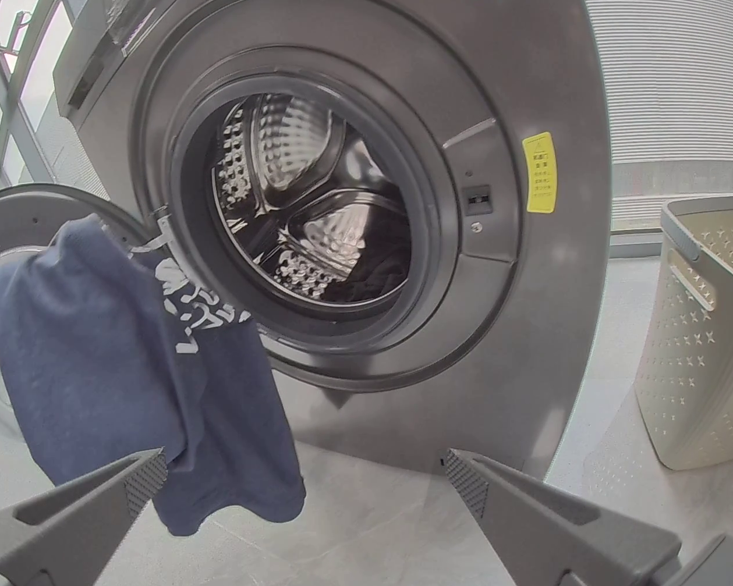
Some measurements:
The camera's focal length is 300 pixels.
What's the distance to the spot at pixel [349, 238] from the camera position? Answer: 63.1 centimeters
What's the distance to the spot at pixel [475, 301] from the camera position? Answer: 27.4 centimeters
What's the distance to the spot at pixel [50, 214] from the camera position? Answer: 24.4 centimeters
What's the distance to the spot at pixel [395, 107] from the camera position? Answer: 20.5 centimeters
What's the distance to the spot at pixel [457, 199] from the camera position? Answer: 23.1 centimeters
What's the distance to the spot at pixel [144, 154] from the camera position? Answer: 29.2 centimeters
